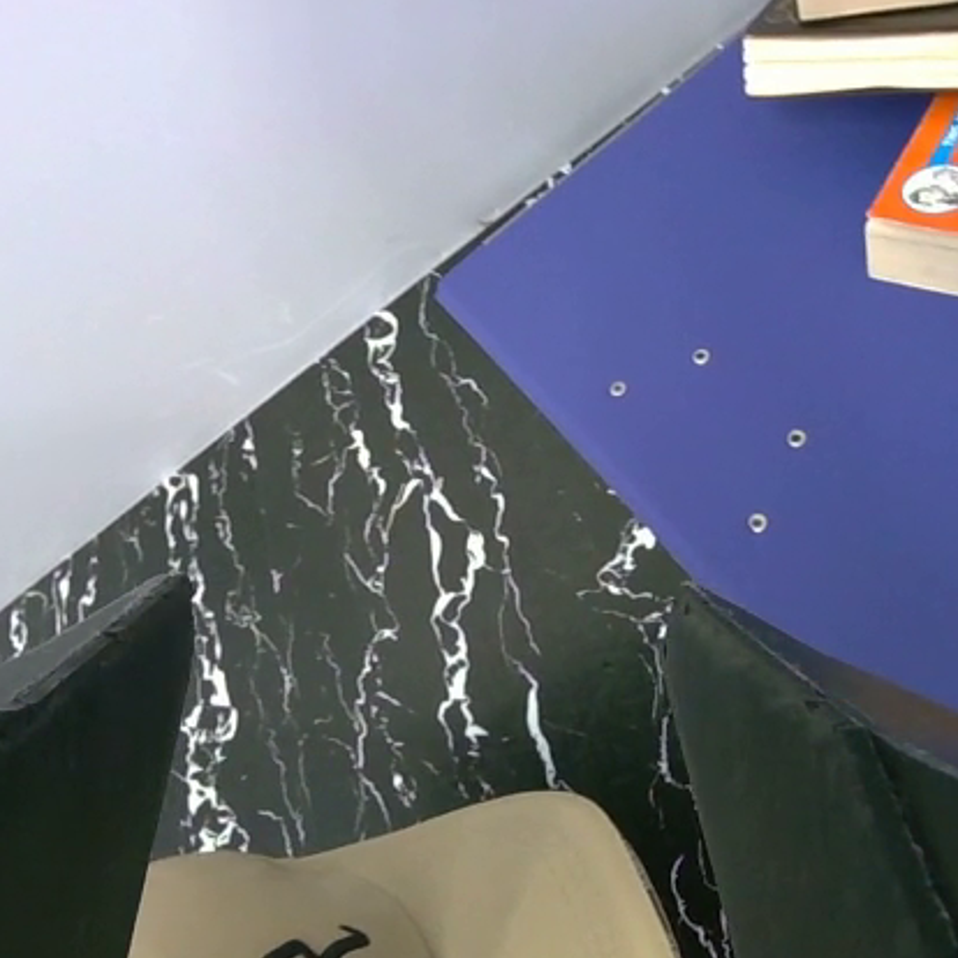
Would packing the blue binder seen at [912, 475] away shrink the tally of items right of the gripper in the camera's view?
yes
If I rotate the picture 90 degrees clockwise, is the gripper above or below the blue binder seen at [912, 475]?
above
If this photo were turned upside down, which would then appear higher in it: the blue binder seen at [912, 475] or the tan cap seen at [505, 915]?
the tan cap
